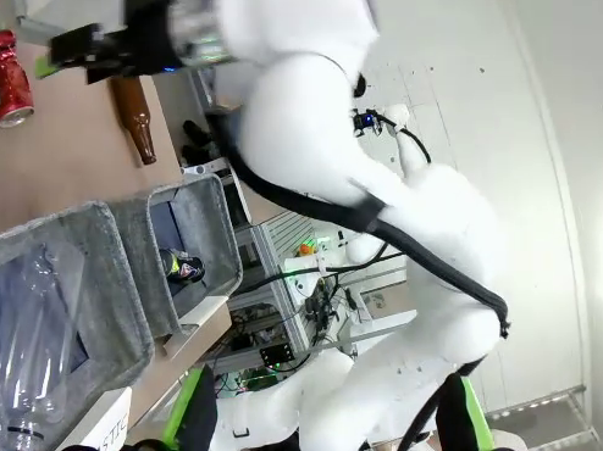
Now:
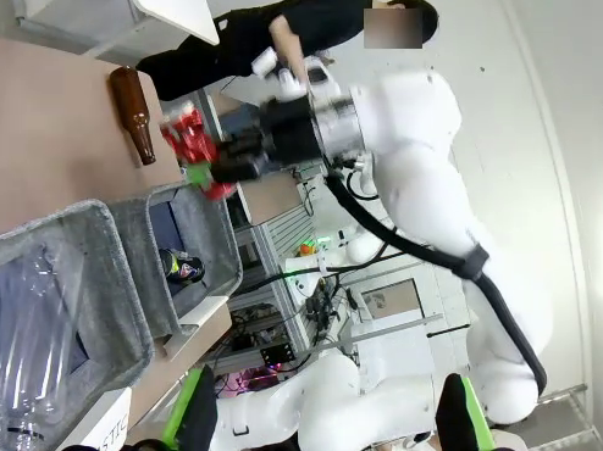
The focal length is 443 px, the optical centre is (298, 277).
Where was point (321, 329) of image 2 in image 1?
[320, 329]
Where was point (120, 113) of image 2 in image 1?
[120, 113]
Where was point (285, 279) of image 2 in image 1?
[284, 279]
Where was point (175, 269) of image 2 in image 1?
[175, 269]
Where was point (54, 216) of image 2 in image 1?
[55, 215]
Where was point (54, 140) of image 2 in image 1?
[54, 140]
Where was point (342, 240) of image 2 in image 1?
[341, 240]
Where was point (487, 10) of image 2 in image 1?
[487, 11]
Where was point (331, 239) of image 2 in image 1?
[330, 239]
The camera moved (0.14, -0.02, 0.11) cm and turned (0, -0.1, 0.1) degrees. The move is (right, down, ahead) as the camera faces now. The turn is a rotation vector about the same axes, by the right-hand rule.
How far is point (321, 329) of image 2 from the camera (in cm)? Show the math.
Match in image 1: (320, 329)
Lens distortion: small
Corrected for the turn = (320, 329) rotated by (0, 0.1, -0.1) degrees = (321, 329)
Parallax in x = 321 - 321 = 0 px, too small to triangulate
Estimated depth ≈ 225.7 cm
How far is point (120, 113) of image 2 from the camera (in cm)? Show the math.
Match in image 1: (120, 113)
Lens distortion: too large to triangulate
Estimated depth ≈ 74.1 cm
